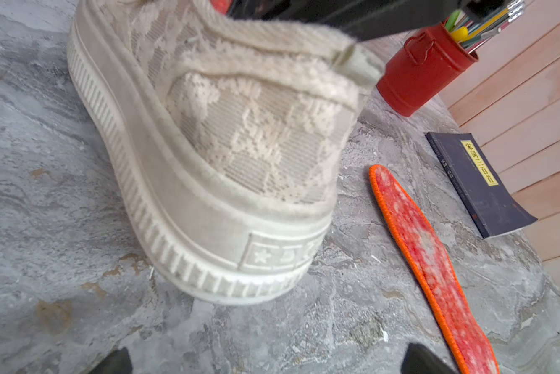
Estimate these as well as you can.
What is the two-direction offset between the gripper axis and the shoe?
13 millimetres left; 73 millimetres up
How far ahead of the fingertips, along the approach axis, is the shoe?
25 millimetres
